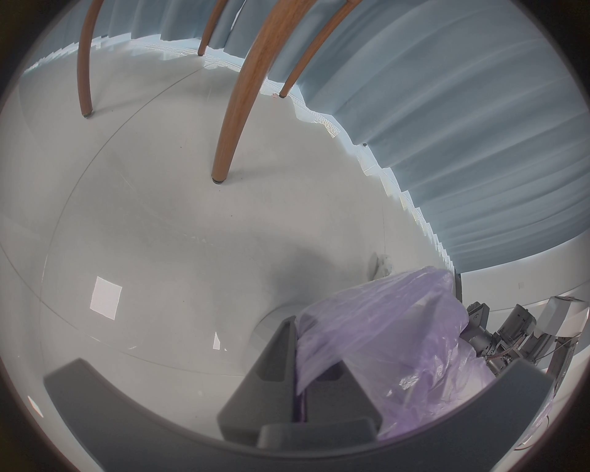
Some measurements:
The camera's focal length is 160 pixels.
Which is farther out, the spot at (280,210) or the spot at (305,108)?
Options: the spot at (305,108) | the spot at (280,210)
the spot at (305,108)
How much more distant from the viewpoint is the spot at (364,100) than the spot at (245,336)?
Options: 692 mm | 193 mm | 1309 mm | 366 mm
193 mm
Is the spot at (202,128) at a shallower depth than the spot at (203,296)?
Options: No | Yes
No
